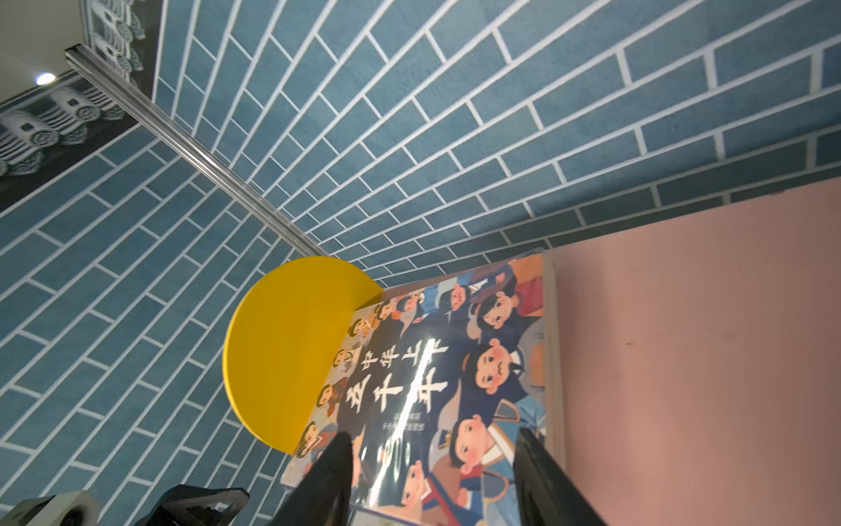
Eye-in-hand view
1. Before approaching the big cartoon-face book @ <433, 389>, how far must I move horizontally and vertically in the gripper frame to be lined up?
0.7 centimetres to the right, 7.8 centimetres down.
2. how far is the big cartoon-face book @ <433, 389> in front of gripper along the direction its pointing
9.5 centimetres.
